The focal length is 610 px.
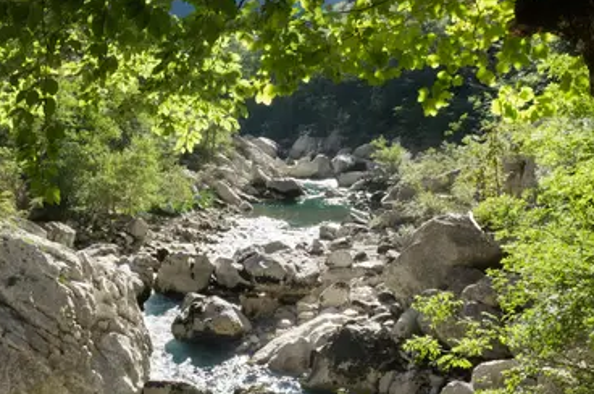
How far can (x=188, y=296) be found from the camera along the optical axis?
49.3 ft

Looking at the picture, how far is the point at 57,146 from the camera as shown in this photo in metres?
2.64

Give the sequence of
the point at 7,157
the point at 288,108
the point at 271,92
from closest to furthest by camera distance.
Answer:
the point at 271,92 → the point at 7,157 → the point at 288,108

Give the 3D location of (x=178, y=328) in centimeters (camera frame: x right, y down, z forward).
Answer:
(-267, 293, 1381)

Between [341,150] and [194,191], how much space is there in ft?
97.3

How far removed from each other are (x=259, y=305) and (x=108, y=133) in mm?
10124

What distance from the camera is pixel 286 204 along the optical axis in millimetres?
34391

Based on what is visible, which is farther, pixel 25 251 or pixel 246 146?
pixel 246 146

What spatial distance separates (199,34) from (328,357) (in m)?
9.76

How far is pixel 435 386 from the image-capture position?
10445 millimetres

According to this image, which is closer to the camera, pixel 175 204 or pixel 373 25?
pixel 373 25

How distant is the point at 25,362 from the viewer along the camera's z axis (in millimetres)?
6942

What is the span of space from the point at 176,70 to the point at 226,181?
33.0 meters

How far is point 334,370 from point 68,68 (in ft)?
28.5

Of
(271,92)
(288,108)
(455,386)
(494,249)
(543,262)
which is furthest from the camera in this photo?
(288,108)

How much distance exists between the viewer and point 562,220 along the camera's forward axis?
261 inches

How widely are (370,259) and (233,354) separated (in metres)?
6.91

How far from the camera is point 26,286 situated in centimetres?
755

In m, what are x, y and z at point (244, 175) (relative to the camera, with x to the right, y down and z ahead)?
(-3.41, -1.42, 39.41)

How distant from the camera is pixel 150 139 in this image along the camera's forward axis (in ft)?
77.2

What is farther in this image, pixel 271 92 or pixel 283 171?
pixel 283 171

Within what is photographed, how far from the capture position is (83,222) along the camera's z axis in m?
21.9

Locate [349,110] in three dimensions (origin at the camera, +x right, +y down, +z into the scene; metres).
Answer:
(5.21, -8.73, 61.97)
